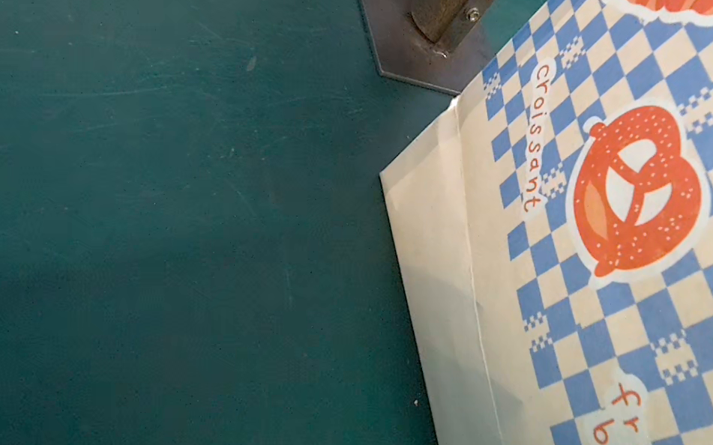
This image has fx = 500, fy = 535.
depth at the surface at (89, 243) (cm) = 22.7
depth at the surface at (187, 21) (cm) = 29.6
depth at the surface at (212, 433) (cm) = 21.6
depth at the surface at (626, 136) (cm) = 15.2
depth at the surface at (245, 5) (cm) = 32.1
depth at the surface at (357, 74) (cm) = 33.7
